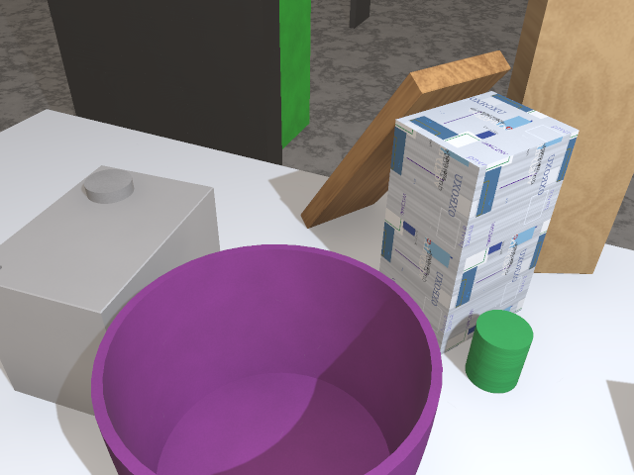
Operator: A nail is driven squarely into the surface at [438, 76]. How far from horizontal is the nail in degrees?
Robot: ~55 deg
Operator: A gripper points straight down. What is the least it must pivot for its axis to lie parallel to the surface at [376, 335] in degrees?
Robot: ~4 deg
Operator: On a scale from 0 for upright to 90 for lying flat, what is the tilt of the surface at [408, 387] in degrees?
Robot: ~5 deg
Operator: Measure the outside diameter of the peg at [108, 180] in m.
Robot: ~0.024m
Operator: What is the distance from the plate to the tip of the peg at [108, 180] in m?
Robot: ~0.007m
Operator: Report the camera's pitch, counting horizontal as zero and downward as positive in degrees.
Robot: ~37 deg
